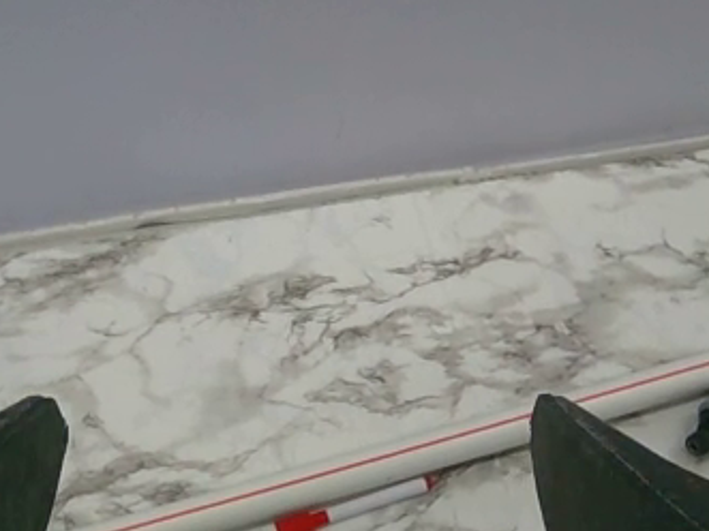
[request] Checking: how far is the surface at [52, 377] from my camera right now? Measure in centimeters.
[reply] 58.2cm or so.
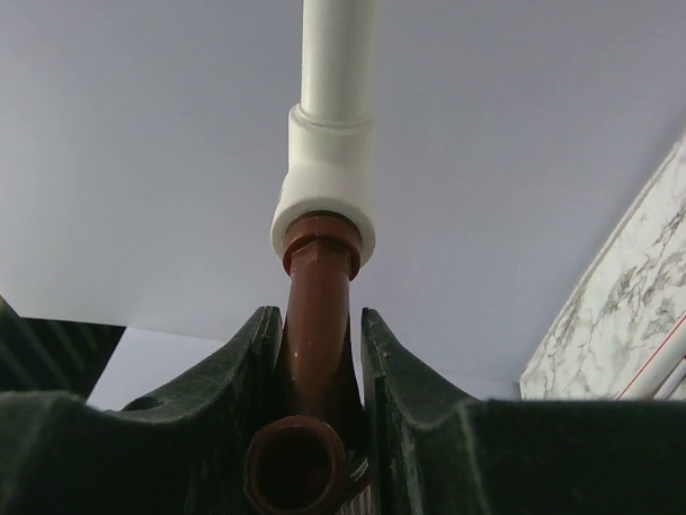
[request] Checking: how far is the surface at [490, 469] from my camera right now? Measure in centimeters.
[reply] 3.0cm or so.
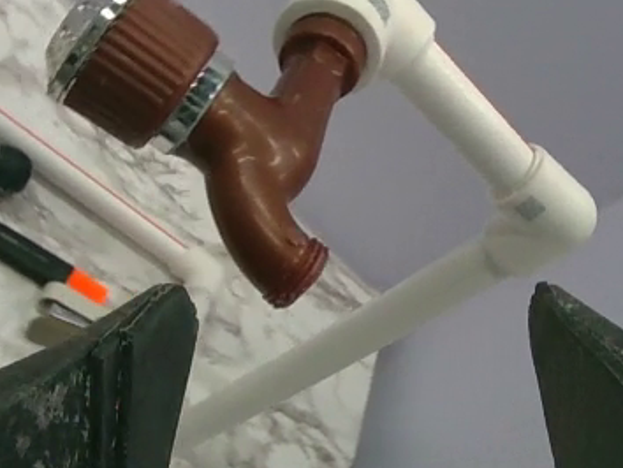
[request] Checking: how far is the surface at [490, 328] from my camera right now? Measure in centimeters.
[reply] 74.8cm or so.
